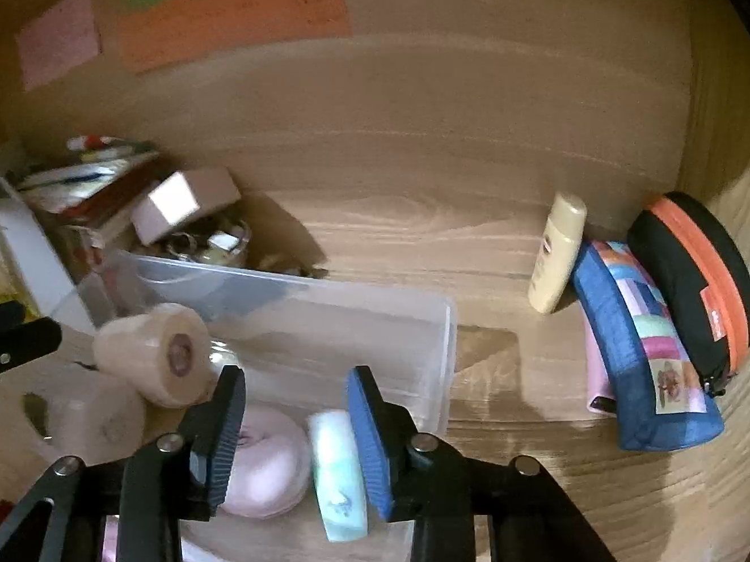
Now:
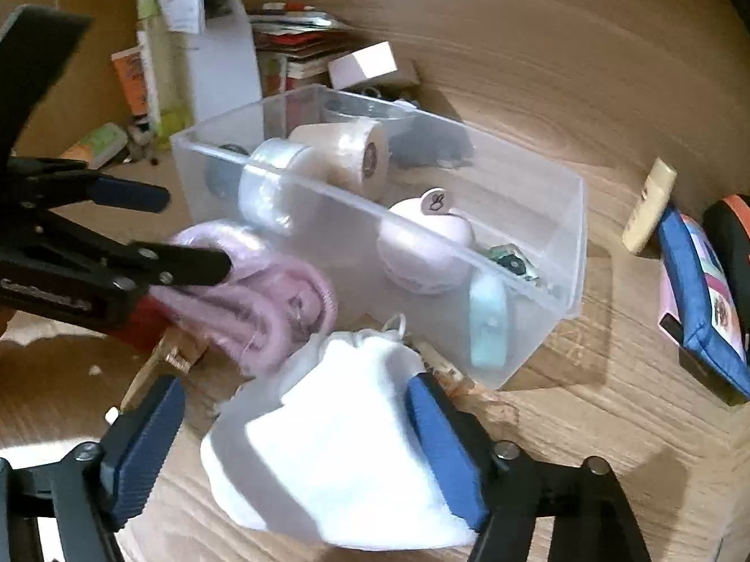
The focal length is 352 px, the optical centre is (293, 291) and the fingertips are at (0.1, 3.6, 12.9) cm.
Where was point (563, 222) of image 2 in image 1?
[428, 366]
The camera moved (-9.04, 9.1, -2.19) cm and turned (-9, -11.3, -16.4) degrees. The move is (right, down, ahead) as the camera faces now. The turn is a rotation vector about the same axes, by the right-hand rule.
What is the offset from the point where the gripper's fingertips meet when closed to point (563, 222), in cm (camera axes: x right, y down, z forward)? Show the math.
Same point in image 1: (428, 366)
Lens distortion: too large to triangulate
Depth: about 20.2 cm
Right of the camera: about 20.2 cm
Down from the camera: about -5.2 cm
From the fingertips = (right, down, depth) - fingertips = (20.2, -5.2, 20.2) - (0.1, 3.6, 12.9) = (20.1, -8.8, 7.3) cm
Would the fingertips close on that exact spot? no
